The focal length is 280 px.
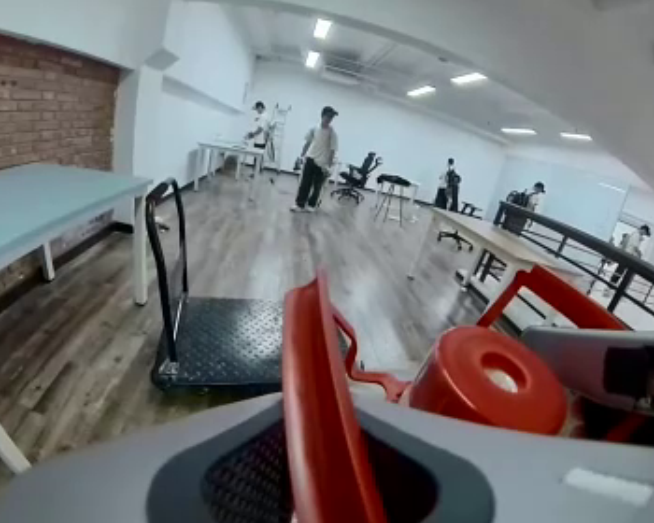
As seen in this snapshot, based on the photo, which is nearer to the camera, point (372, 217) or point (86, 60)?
point (86, 60)

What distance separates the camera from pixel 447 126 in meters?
6.371

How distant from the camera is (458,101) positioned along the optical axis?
242.41 inches

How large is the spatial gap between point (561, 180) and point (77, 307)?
8.172 metres

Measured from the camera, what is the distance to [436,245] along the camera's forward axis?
4265 millimetres

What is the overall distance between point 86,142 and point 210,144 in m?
2.392

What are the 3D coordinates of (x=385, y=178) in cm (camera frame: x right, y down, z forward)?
(102.0, -142.6, 467.6)

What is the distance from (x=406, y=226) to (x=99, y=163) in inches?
177.79

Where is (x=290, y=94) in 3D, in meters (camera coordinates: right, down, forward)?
(-0.829, -3.990, 6.029)

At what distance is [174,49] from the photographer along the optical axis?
5.812 feet

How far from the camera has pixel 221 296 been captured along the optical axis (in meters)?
1.740

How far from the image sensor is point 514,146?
6501 millimetres

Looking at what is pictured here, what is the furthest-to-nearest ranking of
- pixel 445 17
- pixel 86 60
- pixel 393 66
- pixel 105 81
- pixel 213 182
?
pixel 393 66
pixel 213 182
pixel 445 17
pixel 105 81
pixel 86 60

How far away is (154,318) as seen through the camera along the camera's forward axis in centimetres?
136.7

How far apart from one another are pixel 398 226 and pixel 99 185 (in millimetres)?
4455

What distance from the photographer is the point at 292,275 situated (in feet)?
7.382

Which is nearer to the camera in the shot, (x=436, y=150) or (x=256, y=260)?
(x=256, y=260)
